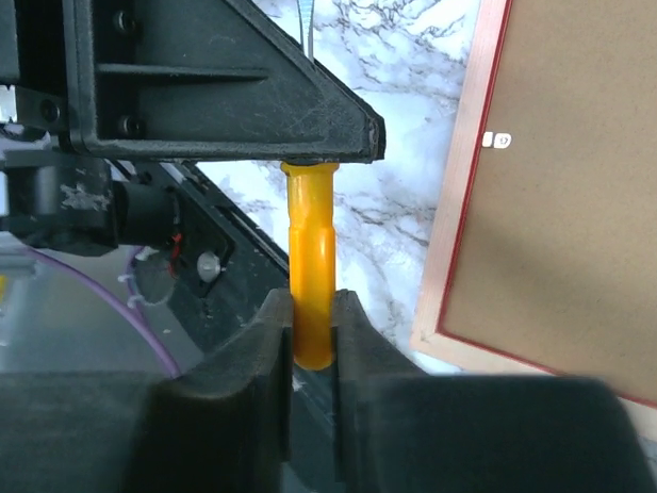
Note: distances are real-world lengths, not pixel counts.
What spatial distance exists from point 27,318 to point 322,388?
1.885ft

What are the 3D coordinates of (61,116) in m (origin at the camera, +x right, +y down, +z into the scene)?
(-0.077, -0.037, 0.120)

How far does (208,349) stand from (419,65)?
1.030ft

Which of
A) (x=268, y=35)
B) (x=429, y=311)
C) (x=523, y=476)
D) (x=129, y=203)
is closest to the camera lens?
(x=523, y=476)

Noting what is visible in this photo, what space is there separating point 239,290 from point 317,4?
0.257m

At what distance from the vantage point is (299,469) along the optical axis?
0.340 metres

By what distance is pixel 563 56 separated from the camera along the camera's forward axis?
231 mm

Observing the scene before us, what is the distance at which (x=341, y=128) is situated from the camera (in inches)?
4.85

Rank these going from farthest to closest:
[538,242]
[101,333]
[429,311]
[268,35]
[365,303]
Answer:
[101,333], [365,303], [429,311], [538,242], [268,35]

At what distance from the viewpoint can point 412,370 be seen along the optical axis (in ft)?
0.266

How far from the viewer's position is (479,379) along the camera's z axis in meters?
0.034

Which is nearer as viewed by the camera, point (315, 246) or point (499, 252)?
point (315, 246)

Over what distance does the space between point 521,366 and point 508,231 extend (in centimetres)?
7.7

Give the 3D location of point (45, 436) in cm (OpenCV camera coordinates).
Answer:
(-2.1, 1.4, 3.1)

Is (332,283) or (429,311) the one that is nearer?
(332,283)

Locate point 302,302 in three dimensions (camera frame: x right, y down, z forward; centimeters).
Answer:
(-0.8, 1.9, 13.8)

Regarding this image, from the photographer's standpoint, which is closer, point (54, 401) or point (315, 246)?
point (54, 401)

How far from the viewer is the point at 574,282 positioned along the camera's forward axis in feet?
0.735

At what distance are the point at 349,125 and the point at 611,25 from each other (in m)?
0.193

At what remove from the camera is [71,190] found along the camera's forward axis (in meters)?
0.325

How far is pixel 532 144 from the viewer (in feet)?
0.784

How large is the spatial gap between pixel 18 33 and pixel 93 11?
2.0cm

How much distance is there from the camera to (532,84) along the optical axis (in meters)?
0.240
